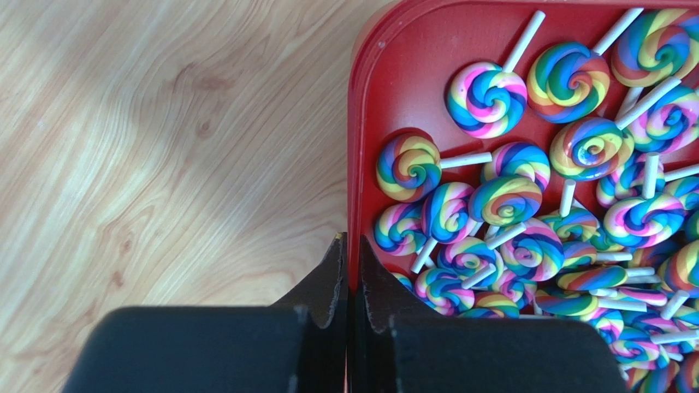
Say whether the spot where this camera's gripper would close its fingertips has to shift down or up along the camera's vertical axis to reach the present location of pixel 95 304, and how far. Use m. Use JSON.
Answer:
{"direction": "down", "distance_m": 0.038}

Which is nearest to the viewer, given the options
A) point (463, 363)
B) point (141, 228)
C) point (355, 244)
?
point (463, 363)

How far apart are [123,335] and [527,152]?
148 mm

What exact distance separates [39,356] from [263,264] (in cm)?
15.2

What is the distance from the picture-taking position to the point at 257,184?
0.162 meters

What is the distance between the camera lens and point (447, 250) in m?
0.159

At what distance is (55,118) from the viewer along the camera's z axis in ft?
0.498

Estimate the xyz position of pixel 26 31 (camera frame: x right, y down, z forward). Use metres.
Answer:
(-0.129, -0.066, 0.139)

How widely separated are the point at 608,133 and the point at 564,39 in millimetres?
41

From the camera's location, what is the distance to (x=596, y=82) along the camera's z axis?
0.433 feet

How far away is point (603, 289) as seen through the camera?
0.525 feet

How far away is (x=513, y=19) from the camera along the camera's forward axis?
12.7 cm

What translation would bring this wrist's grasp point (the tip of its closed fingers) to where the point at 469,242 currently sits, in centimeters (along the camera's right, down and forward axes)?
(5.2, 0.0, 0.7)

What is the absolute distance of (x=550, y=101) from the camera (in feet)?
0.444

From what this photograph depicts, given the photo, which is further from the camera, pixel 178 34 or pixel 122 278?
pixel 122 278

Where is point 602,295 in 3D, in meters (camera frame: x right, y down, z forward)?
(0.113, 0.044, 0.160)

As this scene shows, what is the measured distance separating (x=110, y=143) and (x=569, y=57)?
0.628 feet

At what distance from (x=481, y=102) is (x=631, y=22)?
0.060 m

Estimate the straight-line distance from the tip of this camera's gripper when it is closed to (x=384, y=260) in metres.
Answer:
0.020

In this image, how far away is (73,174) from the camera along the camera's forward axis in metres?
0.161

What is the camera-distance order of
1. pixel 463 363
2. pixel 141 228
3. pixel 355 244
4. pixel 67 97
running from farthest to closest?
pixel 141 228, pixel 67 97, pixel 355 244, pixel 463 363

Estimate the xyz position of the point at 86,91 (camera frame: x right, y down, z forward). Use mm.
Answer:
(-113, -45, 147)

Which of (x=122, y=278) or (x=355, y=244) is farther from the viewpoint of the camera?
(x=122, y=278)

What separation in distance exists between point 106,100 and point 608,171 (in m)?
0.212

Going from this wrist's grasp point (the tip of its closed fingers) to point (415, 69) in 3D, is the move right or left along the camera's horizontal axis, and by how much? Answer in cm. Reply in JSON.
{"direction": "right", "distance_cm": 2.3}

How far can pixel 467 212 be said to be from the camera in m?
0.150
